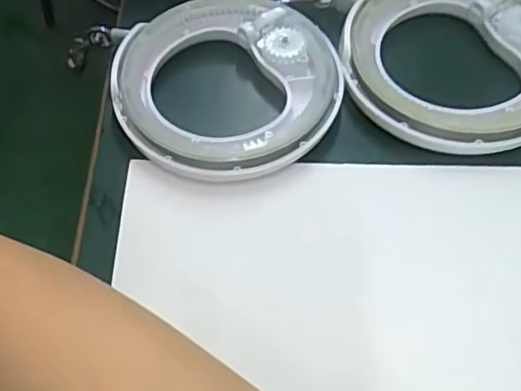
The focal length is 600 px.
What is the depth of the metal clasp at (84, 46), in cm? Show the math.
Edge pixels: (66, 63), (110, 29)
Actual span ≈ 3.7 cm
Span in the image = √((110 - 66)² + (63 - 29)²) = 56 px
Depth = focal length · actual span / span in the image = 600 · 3.7 / 56 = 39.6 cm
